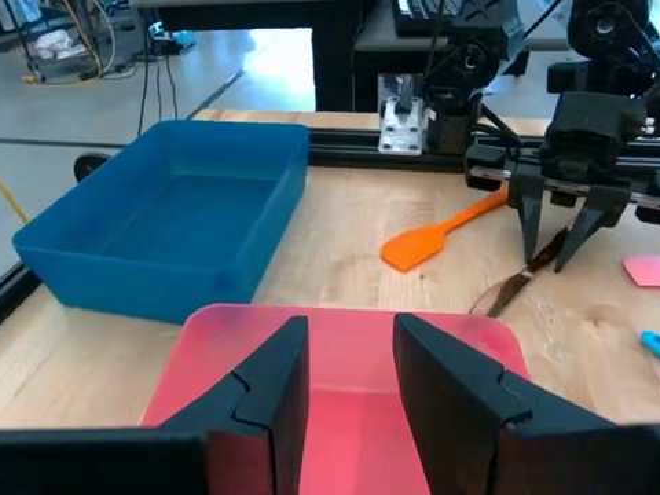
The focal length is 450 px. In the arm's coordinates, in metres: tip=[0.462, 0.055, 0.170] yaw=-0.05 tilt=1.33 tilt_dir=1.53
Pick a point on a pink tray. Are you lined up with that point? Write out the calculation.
Pink tray: pixel (359, 458)
Spot straight below the gripper: below the image
Offset right in the image ≈ 0.014 m
Offset up in the image ≈ 0.068 m
Image right, in the arm's axes = (cos(yaw), sin(yaw)) = (cos(-0.05), sin(-0.05)) = (0.999, -0.050)
Image up, in the arm's axes = (-sin(yaw), cos(yaw)) = (0.050, 0.999)
Move = offset right · image right + offset up · image up = 0.014 · (0.999, -0.050) + 0.068 · (0.050, 0.999) = (0.017, 0.067) m
New position = tip + move = (0.462, 0.055) + (0.017, 0.067) = (0.479, 0.122) m
Length of the move = √(0.017² + 0.067²) = 0.069 m
Lined up (within 0.02 m)? 0.069 ≥ 0.02, so no
